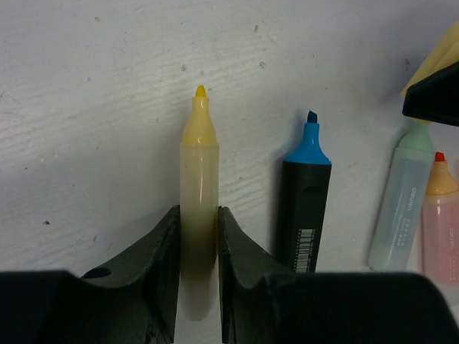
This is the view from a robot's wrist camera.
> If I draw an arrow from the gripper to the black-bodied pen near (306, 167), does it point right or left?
right
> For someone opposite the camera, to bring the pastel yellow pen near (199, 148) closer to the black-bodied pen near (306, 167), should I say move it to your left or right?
left
